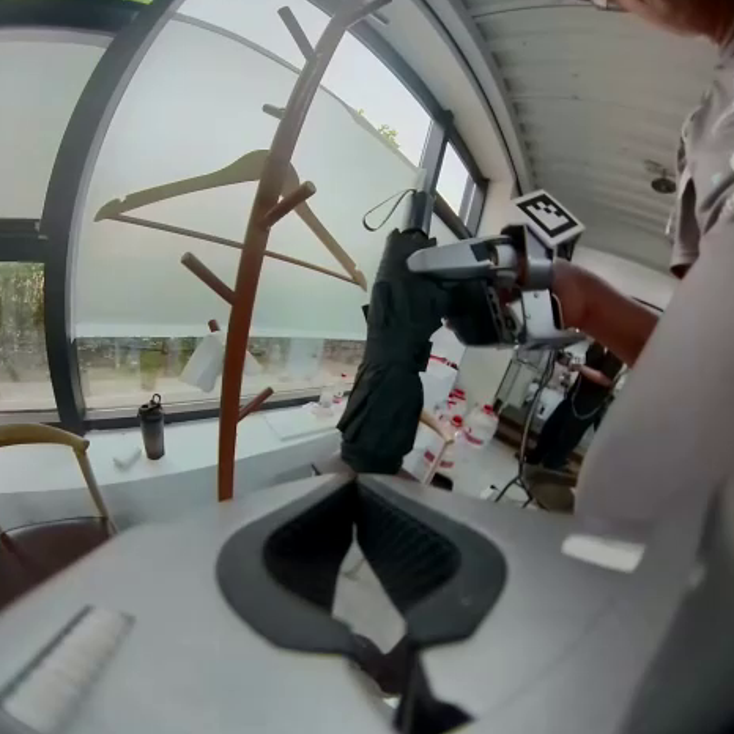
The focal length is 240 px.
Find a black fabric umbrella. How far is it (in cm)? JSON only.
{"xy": [378, 422], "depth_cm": 19.9}
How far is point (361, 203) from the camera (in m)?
1.15
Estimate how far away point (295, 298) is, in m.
1.15
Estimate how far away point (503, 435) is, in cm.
238.7
